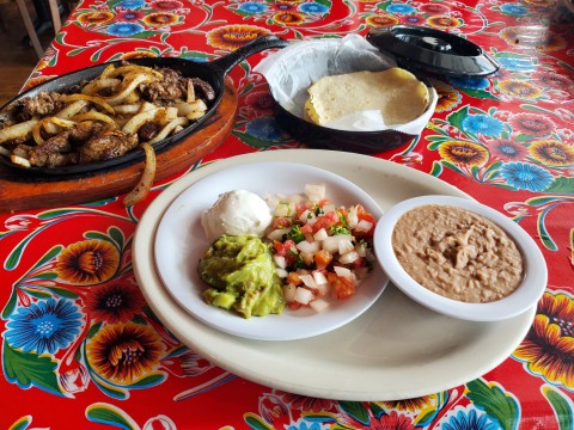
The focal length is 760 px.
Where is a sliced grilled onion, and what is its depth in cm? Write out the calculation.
Position in the image: (144, 178)
Edge pixels: (133, 204), (152, 147)
Size in the image = sqrt((152 - 133)^2 + (204 - 147)^2) = 60 px
Real size ≈ 5.6 cm
Distance from the camera = focal length * real size / size in the image = 760 * 5.6 / 60 = 70.9 cm
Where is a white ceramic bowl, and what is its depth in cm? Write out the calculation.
Position in the image: (451, 305)
Edge pixels: (374, 235), (543, 289)
Size in the image = sqrt((543 - 374)^2 + (289 - 235)^2) = 177 px
Real size ≈ 13.3 cm
Distance from the camera = focal length * real size / size in the image = 760 * 13.3 / 177 = 57.1 cm
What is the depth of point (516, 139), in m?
0.817
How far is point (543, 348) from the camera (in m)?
0.593
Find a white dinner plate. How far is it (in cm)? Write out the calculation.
Position in the image: (355, 346)
Edge pixels: (133, 246), (506, 357)
Size in the image = sqrt((506 - 133)^2 + (357 - 246)^2) = 389 px
Real size ≈ 29.0 cm
Distance from the camera = focal length * real size / size in the image = 760 * 29.0 / 389 = 56.7 cm
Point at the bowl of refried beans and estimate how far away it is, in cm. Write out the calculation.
Position in the image: (460, 258)
Edge pixels: (377, 226), (543, 289)
Size in the image = sqrt((543 - 377)^2 + (289 - 226)^2) = 178 px
Real size ≈ 13.8 cm
Distance from the camera = focal length * real size / size in the image = 760 * 13.8 / 178 = 58.9 cm
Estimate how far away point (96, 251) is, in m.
0.655
